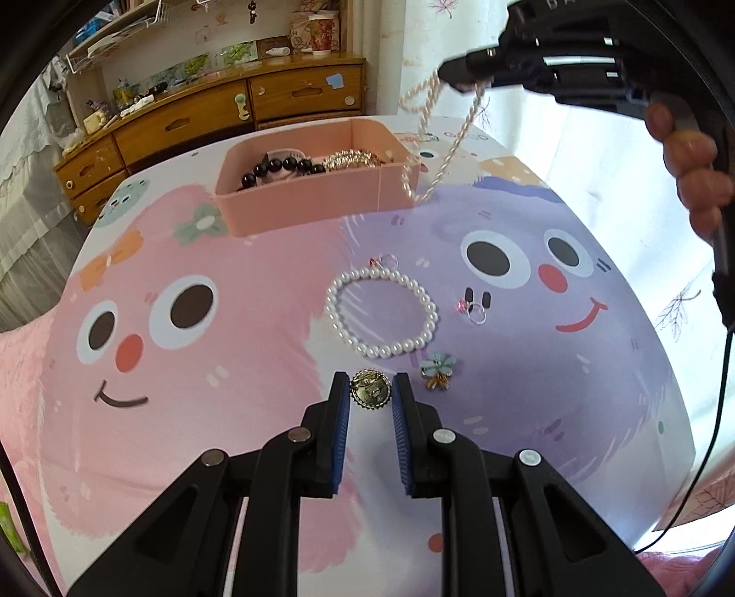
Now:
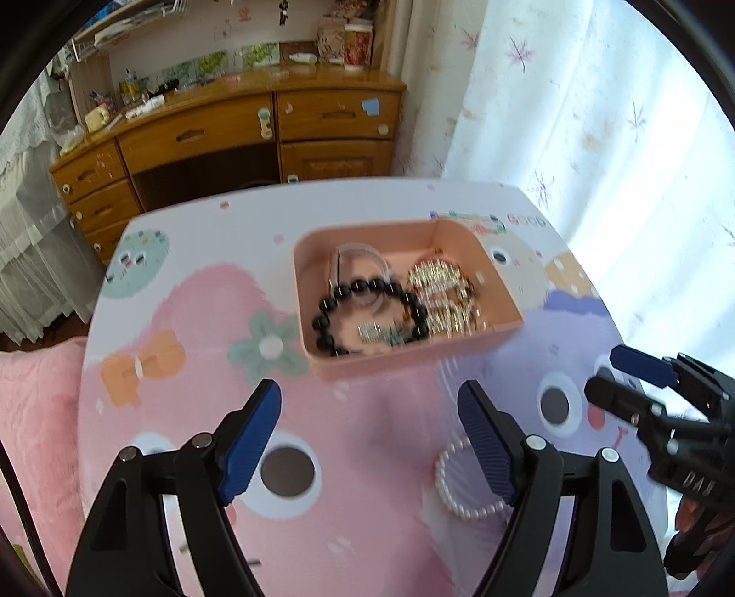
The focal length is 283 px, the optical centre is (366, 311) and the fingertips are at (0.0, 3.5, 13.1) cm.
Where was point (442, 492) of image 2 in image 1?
[330, 317]
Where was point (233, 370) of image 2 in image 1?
[174, 242]
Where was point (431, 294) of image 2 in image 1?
[337, 165]
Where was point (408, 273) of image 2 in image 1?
[323, 160]
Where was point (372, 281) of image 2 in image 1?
[285, 160]
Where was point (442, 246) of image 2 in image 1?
[362, 145]
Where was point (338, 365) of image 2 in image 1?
[240, 199]
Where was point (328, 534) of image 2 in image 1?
[210, 363]
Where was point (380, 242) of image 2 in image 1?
[306, 148]
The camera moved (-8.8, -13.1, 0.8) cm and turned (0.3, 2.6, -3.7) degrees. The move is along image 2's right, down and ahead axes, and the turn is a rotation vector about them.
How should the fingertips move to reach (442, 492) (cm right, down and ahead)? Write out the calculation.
Same point in image 1: (330, 317)
Lens distortion: too large to triangulate
Estimated depth ≈ 17.6 cm
Right of the camera ≈ 5.8 cm
Down from the camera ≈ 13.6 cm
From the fingertips = (right, down, depth) − fingertips = (5.8, 13.6, 17.6) − (0.0, 3.5, 13.1) = (5.8, 10.1, 4.5) cm
Would the fingertips close on that exact spot? no
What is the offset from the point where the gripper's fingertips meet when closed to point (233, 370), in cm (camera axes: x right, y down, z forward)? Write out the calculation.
Same point in image 1: (174, 242)
Lens distortion: too large to triangulate
Estimated depth ≈ 21.5 cm
Right of the camera ≈ -11.1 cm
Down from the camera ≈ 5.0 cm
From the fingertips = (right, down, depth) − fingertips = (-11.1, 5.0, 21.5) − (0.0, 3.5, 13.1) = (-11.1, 1.5, 8.4) cm
Would the fingertips close on that exact spot? no
